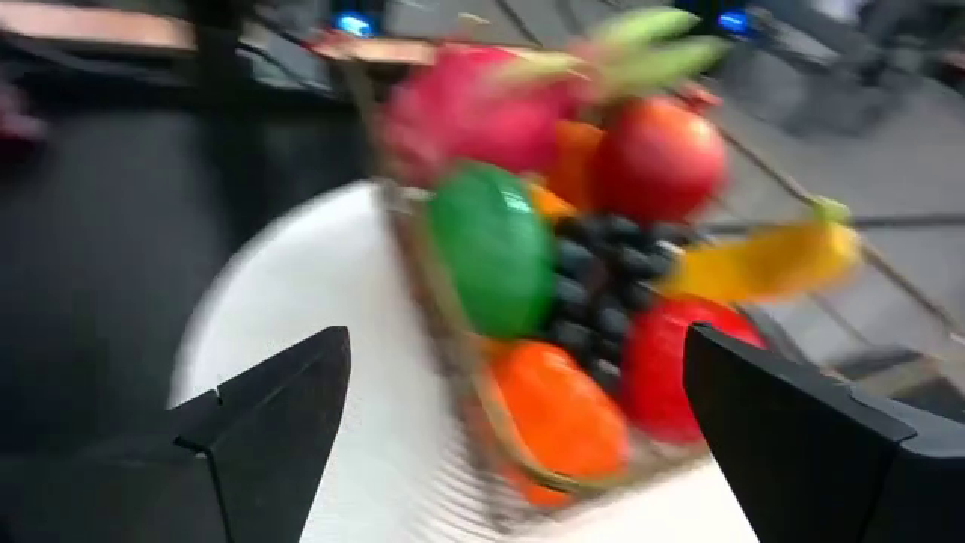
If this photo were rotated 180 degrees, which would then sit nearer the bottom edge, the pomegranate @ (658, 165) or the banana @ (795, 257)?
The pomegranate.
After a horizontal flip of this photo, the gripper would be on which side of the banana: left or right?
Right.
